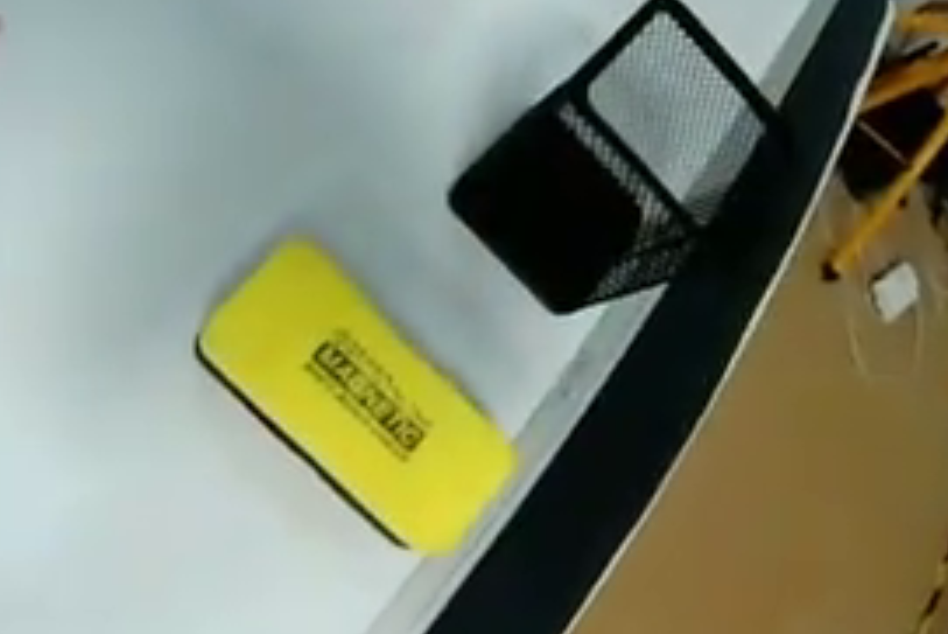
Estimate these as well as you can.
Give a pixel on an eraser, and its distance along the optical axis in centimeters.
(351, 394), 24 centimetres
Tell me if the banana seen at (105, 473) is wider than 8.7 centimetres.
I can't find the banana in this picture.
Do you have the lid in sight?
No
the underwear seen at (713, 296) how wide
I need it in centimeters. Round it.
I don't see the underwear anywhere in the frame.
